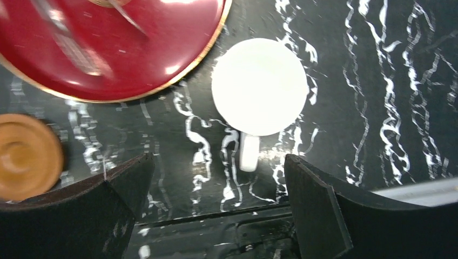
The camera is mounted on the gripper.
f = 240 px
Going by the picture, should the brown round coaster at (31, 148) be shifted right or left to make it less off-centre?
right
Starting from the middle of the photo, should the arm slide right or left to avoid the red tray at (147, 62)?
right
If the brown round coaster at (31, 148) were pushed to the right in the image, would it end up nearer the photo's centre?
yes
